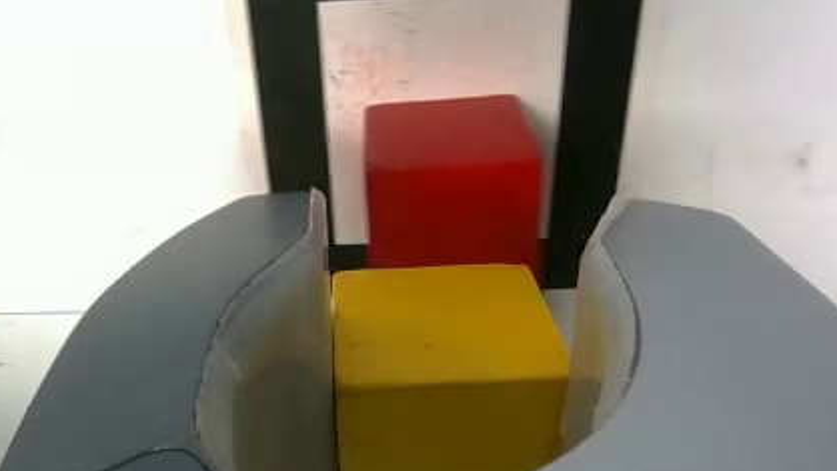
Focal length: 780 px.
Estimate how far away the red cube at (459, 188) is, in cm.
17.5
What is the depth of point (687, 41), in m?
0.195
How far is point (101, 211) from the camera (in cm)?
23.1
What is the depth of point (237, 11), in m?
0.197
